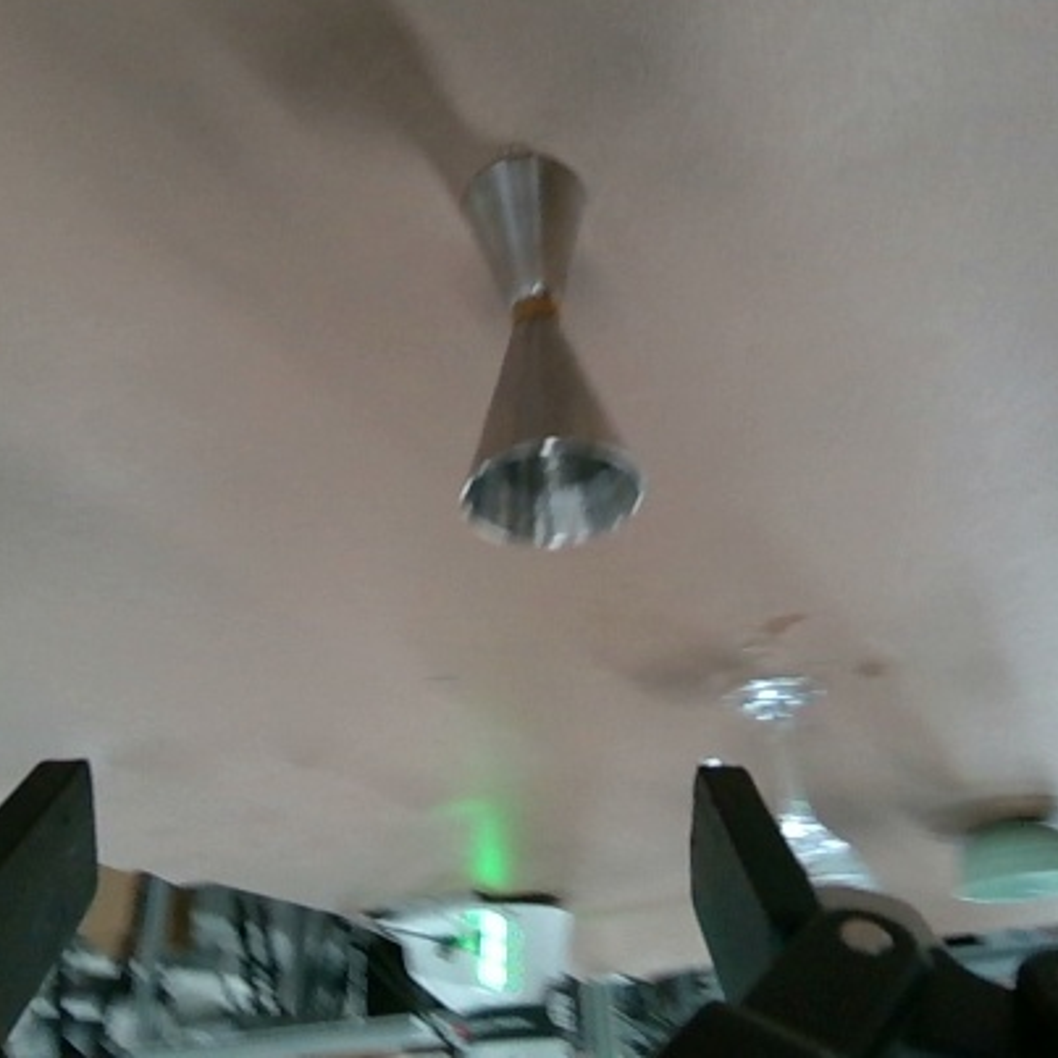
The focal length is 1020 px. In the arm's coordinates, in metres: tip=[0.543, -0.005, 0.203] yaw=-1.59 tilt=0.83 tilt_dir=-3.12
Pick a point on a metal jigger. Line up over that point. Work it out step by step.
Metal jigger: pixel (557, 481)
Spot straight below the gripper: (380, 80)
Gap right in the picture ≈ 0.043 m
Gap up in the picture ≈ -0.061 m
Picture right, in the arm's axes = (cos(yaw), sin(yaw)) = (cos(-1.59), sin(-1.59)) = (-0.019, -1.000)
Picture up, in the arm's axes = (-sin(yaw), cos(yaw)) = (1.000, -0.019)
Move = gap right × picture right + gap up × picture up = 0.043 × (-0.019, -1.000) + (-0.061) × (1.000, -0.019) = (-0.062, -0.042) m
New position = tip + move = (0.543, -0.005) + (-0.062, -0.042) = (0.481, -0.047) m
Distance to move = √((-0.062)² + (-0.042)²) = 0.075 m
Lined up before moving (within 0.02 m)? 0.075 ≥ 0.02, so no
